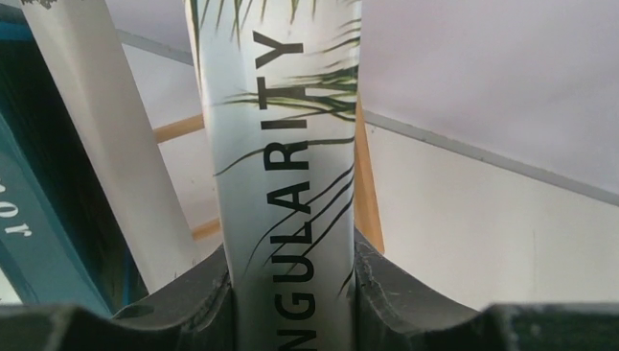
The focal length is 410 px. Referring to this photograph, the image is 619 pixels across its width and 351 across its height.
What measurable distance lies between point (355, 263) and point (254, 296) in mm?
27

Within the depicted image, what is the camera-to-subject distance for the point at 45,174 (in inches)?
8.81

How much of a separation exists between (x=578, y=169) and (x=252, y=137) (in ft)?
2.343

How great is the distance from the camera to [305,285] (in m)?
0.095

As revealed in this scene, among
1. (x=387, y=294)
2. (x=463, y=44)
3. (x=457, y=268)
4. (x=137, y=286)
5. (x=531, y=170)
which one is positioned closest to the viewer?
(x=387, y=294)

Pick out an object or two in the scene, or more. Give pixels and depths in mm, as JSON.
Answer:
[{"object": "palm-leaf book", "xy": [287, 144], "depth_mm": 85}]

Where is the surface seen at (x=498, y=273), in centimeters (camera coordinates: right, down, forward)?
(25.5, 13.2, 55.4)

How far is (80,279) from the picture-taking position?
0.242m

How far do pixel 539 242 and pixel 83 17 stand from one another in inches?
24.18

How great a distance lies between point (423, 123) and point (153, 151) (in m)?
0.489

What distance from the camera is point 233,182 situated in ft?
0.289

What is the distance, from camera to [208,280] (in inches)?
3.63

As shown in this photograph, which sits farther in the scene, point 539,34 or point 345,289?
point 539,34

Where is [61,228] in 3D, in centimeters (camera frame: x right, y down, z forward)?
(-14.0, 3.0, 22.8)

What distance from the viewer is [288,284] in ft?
0.311

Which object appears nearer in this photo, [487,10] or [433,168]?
[487,10]

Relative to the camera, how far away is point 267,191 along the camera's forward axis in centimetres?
8.8

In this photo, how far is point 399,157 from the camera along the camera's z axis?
1.996 ft
